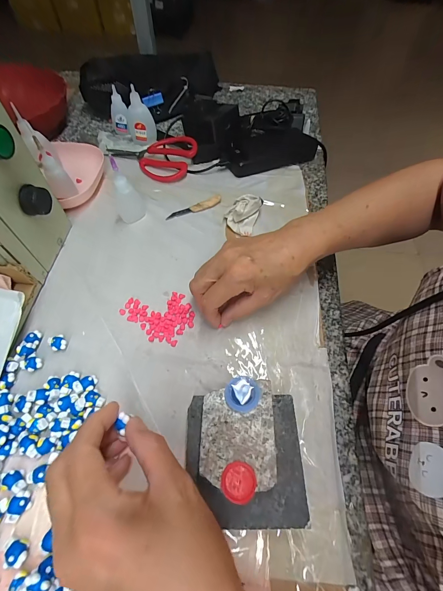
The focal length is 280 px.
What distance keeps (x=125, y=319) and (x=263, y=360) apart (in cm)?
16.3

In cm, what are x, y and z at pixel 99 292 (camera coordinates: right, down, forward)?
(-14.8, -0.3, 34.2)

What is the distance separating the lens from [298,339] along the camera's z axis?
1.036 feet

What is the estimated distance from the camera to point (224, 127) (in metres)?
0.475

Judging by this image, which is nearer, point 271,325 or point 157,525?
point 157,525

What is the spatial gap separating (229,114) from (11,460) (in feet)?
1.798

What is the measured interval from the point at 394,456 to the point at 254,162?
0.426m

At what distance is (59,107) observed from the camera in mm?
498

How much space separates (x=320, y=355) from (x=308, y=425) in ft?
0.244

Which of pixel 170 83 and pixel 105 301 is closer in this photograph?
pixel 105 301

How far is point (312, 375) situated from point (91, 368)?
231 mm

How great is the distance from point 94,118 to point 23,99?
0.469ft

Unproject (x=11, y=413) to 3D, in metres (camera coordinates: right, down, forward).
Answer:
(-0.196, 0.110, 0.263)

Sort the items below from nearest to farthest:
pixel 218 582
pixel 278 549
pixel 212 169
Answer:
1. pixel 218 582
2. pixel 278 549
3. pixel 212 169

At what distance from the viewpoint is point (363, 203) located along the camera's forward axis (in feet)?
1.024

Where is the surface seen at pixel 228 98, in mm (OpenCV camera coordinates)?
(16, -444, 636)

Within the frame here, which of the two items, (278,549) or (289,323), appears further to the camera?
(289,323)

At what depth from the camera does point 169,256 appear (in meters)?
0.362

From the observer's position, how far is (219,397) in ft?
0.808

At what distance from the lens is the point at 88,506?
0.452ft

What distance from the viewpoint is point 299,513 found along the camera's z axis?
0.220 metres

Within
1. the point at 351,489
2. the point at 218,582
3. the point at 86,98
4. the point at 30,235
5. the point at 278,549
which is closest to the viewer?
the point at 218,582

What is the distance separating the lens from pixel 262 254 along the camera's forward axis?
271 millimetres
